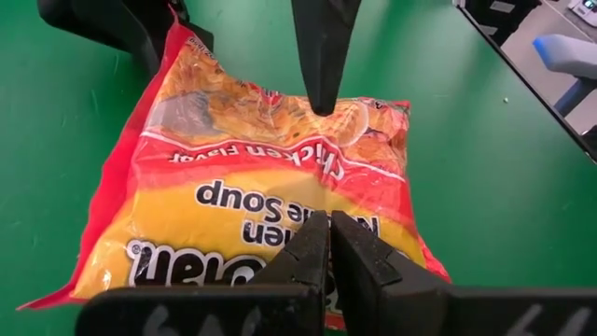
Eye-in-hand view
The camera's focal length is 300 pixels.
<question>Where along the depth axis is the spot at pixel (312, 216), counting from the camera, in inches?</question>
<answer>Roughly 3.9 in from the viewpoint.</answer>
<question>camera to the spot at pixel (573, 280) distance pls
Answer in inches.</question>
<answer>Its depth is about 6.4 in.</answer>
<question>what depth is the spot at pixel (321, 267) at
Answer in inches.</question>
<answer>I'd estimate 2.6 in.</answer>
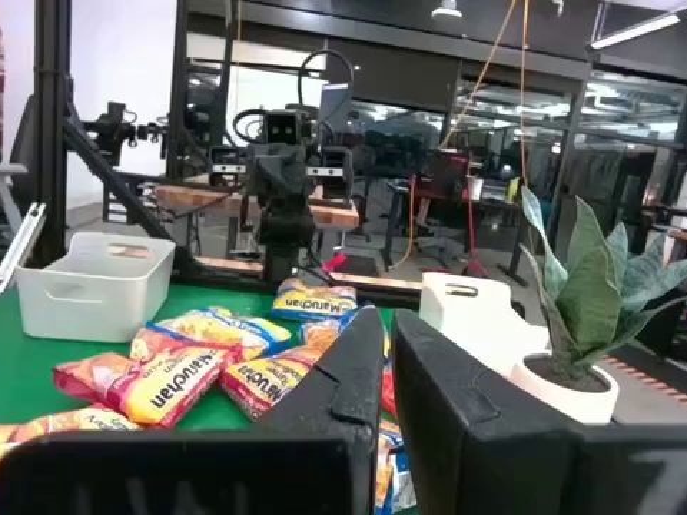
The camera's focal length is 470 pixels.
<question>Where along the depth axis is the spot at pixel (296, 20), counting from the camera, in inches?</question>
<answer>Roughly 154.8 in from the viewpoint.</answer>
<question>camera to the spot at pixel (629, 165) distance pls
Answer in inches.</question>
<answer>Its depth is about 171.6 in.</answer>
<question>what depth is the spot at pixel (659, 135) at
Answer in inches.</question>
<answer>I'd estimate 169.9 in.</answer>
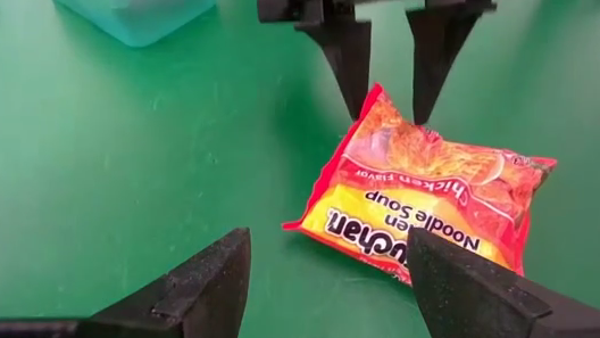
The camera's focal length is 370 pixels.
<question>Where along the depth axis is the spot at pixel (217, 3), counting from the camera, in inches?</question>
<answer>Roughly 15.6 in from the viewpoint.</answer>
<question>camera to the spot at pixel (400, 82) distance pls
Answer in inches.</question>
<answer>Its depth is about 12.9 in.</answer>
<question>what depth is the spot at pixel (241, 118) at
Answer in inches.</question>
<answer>I'd estimate 11.8 in.</answer>
